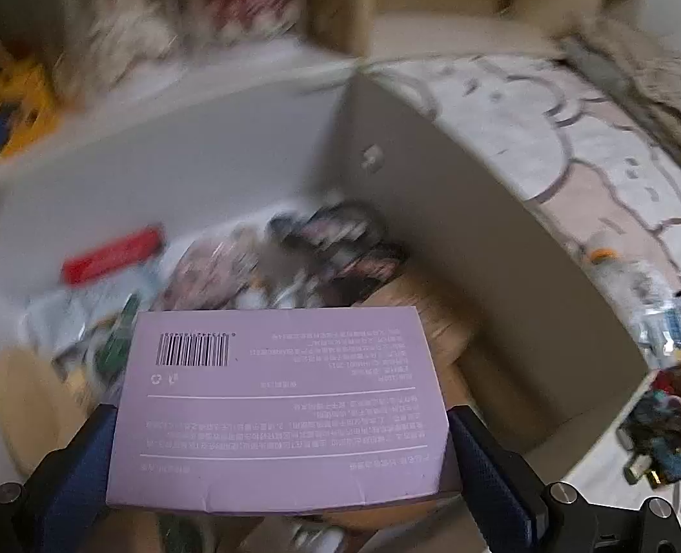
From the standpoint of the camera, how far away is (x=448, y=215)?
241 millimetres

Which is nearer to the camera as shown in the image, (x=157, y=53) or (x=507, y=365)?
(x=507, y=365)

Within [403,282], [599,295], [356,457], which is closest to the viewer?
[356,457]

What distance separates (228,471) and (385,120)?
235 millimetres

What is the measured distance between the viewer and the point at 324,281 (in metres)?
0.25

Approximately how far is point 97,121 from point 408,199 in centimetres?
36.1

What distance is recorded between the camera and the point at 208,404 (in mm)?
101

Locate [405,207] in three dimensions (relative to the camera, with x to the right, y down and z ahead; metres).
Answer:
(0.047, -0.049, 0.278)

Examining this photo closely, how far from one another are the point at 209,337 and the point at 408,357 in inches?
2.39

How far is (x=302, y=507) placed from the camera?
0.281ft

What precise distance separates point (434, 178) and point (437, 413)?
169 mm

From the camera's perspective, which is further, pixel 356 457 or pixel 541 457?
pixel 541 457

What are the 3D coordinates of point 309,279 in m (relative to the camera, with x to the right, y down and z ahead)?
(-0.020, 0.002, 0.261)

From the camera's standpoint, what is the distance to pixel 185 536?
0.497 ft

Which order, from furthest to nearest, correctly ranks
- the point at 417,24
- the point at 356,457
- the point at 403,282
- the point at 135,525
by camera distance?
the point at 417,24, the point at 403,282, the point at 135,525, the point at 356,457

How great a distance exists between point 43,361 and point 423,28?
29.45 inches

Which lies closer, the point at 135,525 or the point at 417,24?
the point at 135,525

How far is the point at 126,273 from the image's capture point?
247 millimetres

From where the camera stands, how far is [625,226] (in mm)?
405

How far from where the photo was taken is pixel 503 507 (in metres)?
0.07

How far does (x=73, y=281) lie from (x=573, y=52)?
97.2cm

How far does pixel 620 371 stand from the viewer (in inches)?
6.04

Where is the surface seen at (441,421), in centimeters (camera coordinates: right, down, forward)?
(3.0, 4.0, 10.5)
